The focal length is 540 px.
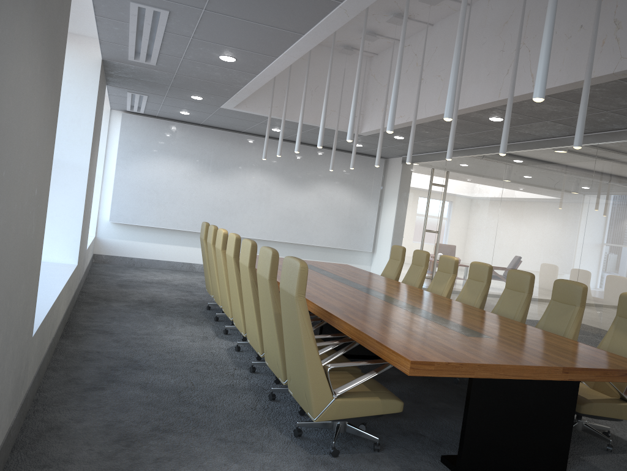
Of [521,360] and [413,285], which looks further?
[413,285]

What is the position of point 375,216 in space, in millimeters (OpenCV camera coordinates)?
(1634, -512, 14415)

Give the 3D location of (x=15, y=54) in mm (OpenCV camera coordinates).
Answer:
(-1263, -765, 2303)

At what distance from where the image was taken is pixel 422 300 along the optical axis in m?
6.55

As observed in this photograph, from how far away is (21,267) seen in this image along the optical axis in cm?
307

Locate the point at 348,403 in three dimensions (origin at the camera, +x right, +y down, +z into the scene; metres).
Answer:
(0.25, 1.23, 3.96)

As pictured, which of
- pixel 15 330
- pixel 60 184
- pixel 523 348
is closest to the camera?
pixel 15 330

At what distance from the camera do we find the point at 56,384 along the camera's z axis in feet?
15.3

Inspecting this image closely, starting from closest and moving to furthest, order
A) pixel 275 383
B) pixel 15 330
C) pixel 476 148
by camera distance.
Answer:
pixel 15 330 → pixel 275 383 → pixel 476 148

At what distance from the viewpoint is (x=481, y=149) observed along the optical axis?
10.6m

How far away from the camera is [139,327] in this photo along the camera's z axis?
702 cm

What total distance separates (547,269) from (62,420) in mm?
7331

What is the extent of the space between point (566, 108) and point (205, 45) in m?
4.51

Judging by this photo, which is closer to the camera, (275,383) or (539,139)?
(275,383)

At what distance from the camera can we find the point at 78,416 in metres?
4.11

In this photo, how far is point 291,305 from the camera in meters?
4.01

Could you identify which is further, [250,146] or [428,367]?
[250,146]

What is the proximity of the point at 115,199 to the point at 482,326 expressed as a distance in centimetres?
945

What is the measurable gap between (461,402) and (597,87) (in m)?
3.66

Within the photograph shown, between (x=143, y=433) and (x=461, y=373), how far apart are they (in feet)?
7.59

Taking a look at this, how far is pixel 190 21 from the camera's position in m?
5.45

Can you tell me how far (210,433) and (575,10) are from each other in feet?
18.3

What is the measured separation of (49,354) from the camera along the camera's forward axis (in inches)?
204
